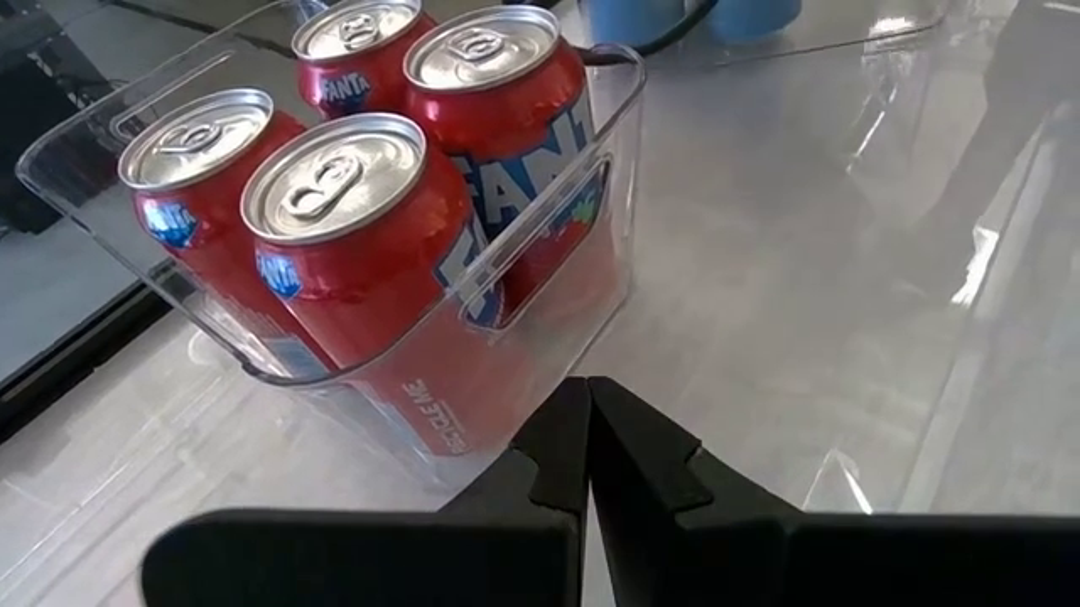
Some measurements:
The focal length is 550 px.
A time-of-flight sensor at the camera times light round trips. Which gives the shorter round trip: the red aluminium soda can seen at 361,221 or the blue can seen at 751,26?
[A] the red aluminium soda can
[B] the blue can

[A]

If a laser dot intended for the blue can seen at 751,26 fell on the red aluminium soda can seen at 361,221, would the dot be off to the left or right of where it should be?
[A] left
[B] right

[A]

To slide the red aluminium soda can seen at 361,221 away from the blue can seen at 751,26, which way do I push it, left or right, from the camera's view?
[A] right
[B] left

[B]

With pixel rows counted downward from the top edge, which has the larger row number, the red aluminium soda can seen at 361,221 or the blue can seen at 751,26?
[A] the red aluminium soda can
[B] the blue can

[A]

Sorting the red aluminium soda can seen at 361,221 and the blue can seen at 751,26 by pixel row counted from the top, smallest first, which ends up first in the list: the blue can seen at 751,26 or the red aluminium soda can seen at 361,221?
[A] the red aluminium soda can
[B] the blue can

[B]

